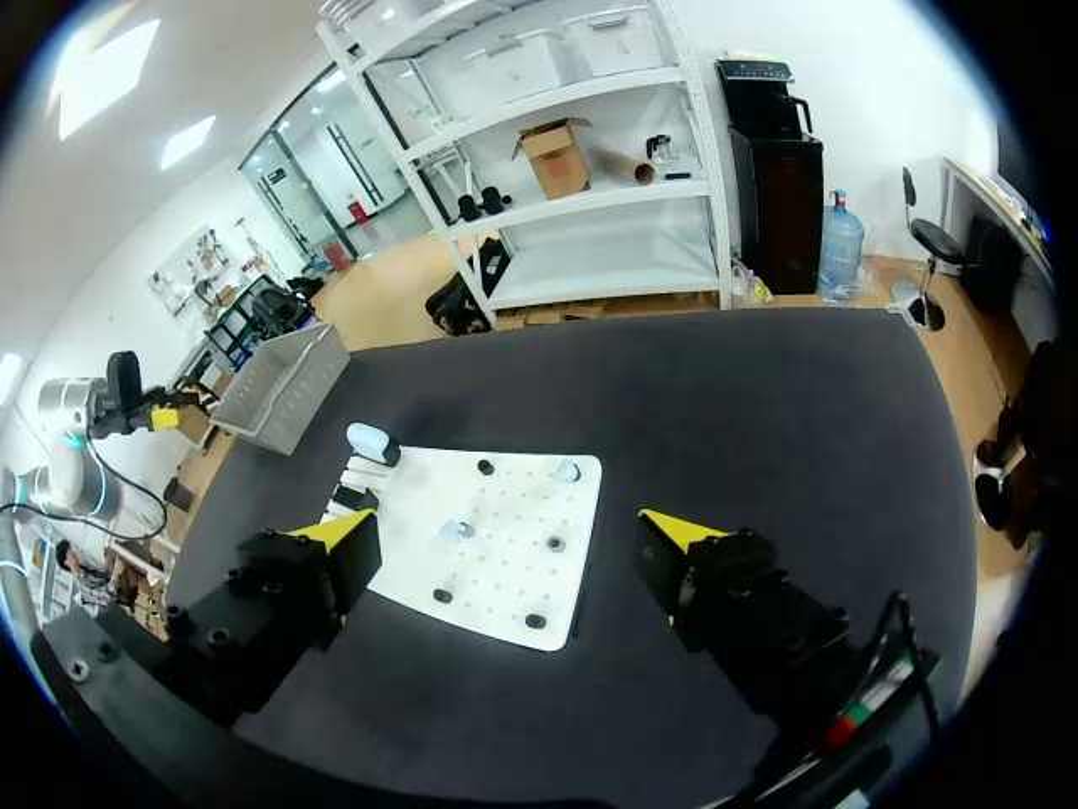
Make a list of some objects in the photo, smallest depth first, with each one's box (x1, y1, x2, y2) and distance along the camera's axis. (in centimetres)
1. white pegboard: [340, 447, 601, 651], 26.8 cm
2. gray plastic crate: [211, 325, 349, 455], 45.1 cm
3. cardboard box: [512, 118, 591, 199], 102.7 cm
4. brown cardboard tube: [593, 148, 655, 185], 104.1 cm
5. white metal shelf: [448, 177, 711, 239], 109.8 cm
6. white metal shelf: [490, 233, 721, 310], 163.1 cm
7. black backpack: [424, 239, 509, 335], 179.3 cm

